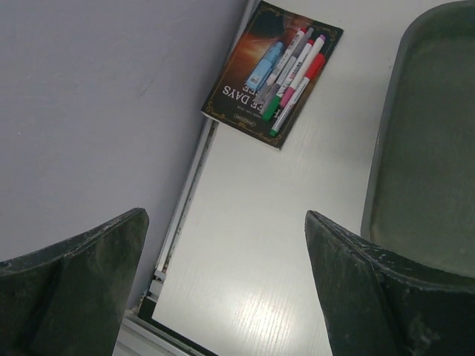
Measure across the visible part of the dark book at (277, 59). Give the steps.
Real span ≈ 21.0 cm
Edges: (239, 130), (301, 15)
Span in the image = √((301 - 239)² + (130 - 15)²) = 131 px
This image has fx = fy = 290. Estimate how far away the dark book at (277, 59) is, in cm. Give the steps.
Depth = focal length × real span / span in the image = 290 × 21.0 / 131 = 46.5 cm
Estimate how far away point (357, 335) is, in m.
0.101
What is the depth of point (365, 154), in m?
0.413
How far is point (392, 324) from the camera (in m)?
0.083
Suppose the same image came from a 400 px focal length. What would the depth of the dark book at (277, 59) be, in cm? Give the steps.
Depth = focal length × real span / span in the image = 400 × 21.0 / 131 = 64.1 cm
